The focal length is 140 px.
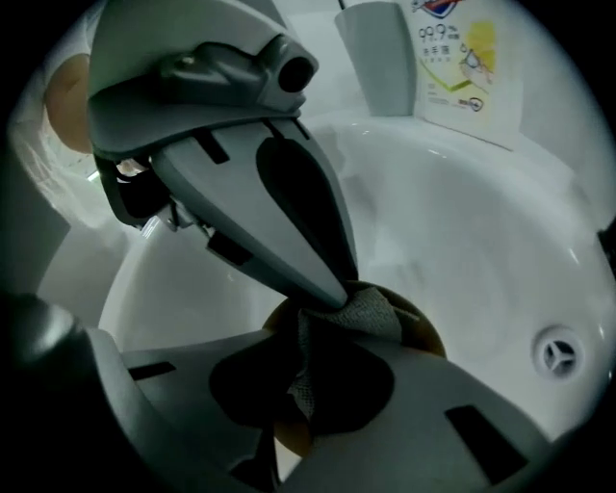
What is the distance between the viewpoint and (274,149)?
0.229ft

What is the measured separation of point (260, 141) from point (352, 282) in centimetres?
10.1

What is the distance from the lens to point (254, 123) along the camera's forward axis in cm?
6.2

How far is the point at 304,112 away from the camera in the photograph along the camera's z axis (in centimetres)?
22.9

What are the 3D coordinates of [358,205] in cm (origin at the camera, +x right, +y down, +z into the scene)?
(6.0, -5.0, 16.7)

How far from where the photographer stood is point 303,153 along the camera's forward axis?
0.282 feet

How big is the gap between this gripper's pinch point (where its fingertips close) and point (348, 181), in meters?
0.161

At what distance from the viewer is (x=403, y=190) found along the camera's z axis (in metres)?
0.111

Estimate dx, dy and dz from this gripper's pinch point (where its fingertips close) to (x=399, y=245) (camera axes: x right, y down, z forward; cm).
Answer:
(9.8, -5.5, 2.5)

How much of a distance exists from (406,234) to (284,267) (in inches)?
4.78

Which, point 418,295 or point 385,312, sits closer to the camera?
point 385,312

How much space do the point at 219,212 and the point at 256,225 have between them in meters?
0.014

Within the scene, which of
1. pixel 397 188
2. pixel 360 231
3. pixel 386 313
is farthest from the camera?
pixel 360 231

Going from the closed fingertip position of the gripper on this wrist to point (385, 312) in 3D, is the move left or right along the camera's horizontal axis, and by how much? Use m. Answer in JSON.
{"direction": "right", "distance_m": 0.047}

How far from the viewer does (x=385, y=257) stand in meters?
0.141

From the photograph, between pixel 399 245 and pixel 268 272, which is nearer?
pixel 268 272

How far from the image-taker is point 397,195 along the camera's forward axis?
120 mm

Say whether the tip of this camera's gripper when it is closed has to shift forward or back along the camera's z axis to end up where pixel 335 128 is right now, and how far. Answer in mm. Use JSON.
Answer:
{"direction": "forward", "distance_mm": 41}

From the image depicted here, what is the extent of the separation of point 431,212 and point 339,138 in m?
0.134

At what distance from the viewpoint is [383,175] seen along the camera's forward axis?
0.127 metres

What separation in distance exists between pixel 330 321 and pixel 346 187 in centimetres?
15.9

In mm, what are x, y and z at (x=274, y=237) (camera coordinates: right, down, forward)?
(-14, -4, 59)

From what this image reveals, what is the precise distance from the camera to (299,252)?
2.64 inches

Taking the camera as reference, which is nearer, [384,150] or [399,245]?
[384,150]

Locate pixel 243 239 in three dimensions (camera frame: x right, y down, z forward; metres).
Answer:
(-0.025, -0.003, 0.052)

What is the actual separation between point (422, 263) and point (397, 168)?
0.282ft

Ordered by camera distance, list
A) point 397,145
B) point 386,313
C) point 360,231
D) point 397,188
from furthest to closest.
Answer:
1. point 360,231
2. point 397,188
3. point 397,145
4. point 386,313
